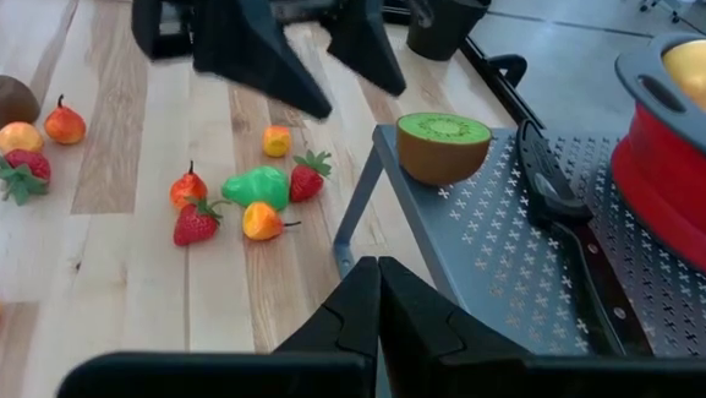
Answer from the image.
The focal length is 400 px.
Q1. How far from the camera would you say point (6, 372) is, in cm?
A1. 23.1cm

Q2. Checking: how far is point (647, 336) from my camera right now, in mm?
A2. 188mm

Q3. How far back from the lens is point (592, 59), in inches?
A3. 129.8in

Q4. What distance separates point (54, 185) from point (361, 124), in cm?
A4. 31.9cm

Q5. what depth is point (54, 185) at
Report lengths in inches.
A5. 12.7in

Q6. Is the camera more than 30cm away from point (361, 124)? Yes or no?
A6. yes

